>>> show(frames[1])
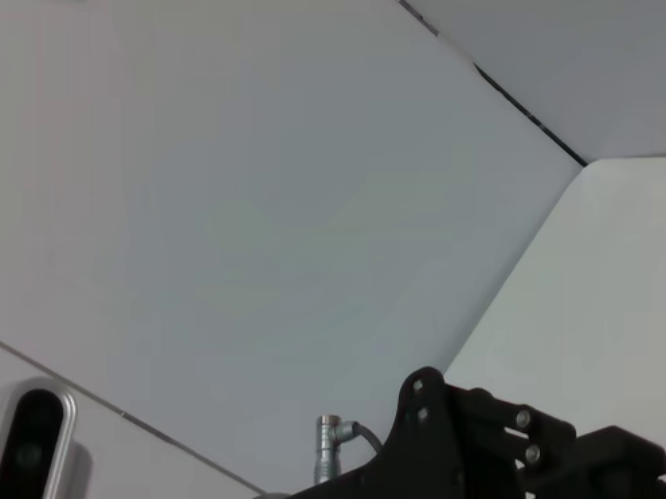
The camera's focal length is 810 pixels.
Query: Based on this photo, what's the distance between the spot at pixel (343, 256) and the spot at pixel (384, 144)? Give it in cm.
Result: About 10.7 centimeters
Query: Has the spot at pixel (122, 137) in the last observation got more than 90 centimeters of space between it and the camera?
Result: No
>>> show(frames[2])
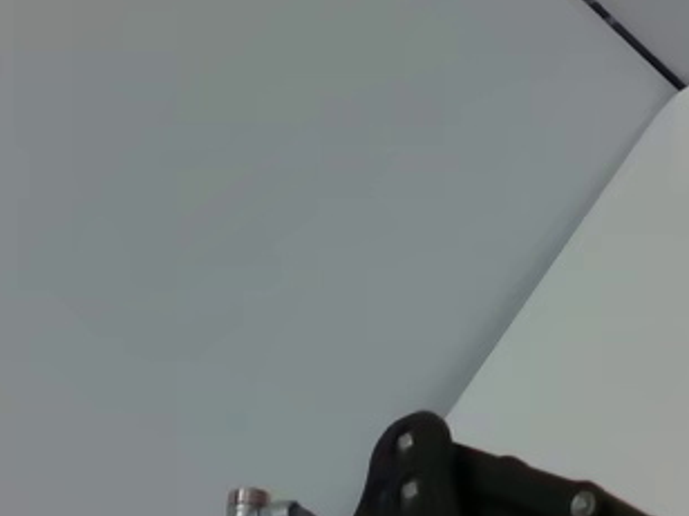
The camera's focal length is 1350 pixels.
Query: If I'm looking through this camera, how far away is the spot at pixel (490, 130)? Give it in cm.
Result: About 75.7 centimeters
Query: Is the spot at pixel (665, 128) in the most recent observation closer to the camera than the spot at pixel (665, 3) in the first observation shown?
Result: No
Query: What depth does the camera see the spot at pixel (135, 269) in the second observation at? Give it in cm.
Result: About 68.4 centimeters
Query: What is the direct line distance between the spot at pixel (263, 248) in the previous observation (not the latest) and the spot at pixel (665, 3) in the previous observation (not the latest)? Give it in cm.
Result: About 36.1 centimeters
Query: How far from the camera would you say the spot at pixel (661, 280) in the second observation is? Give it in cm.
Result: About 66.3 centimeters
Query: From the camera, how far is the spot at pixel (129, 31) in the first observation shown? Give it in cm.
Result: About 63.6 centimeters
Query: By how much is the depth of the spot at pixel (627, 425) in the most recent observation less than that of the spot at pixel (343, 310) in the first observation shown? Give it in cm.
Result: 11.2 centimeters
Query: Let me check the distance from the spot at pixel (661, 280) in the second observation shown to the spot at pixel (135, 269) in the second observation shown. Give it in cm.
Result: About 26.1 centimeters
